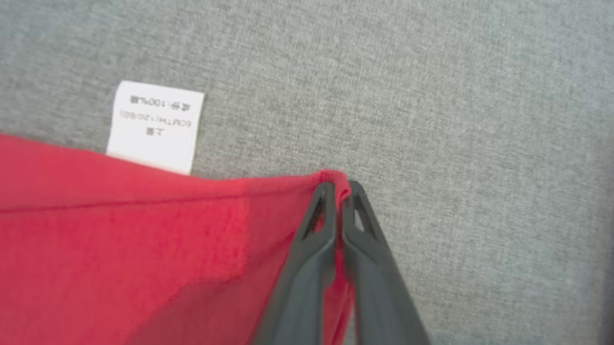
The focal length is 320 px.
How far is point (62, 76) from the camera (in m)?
0.10
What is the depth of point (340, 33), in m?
0.12
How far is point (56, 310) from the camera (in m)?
0.09
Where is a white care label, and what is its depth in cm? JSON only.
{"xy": [156, 126], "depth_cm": 10.2}
